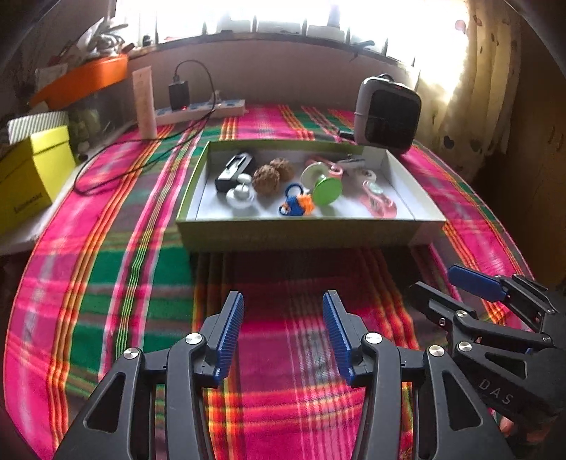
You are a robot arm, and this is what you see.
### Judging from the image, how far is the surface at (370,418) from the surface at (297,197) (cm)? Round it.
18 cm

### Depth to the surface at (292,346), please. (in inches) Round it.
5 in

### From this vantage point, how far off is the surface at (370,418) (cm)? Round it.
4 cm

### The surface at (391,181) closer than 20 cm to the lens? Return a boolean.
false

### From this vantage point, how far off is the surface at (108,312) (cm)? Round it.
12 cm

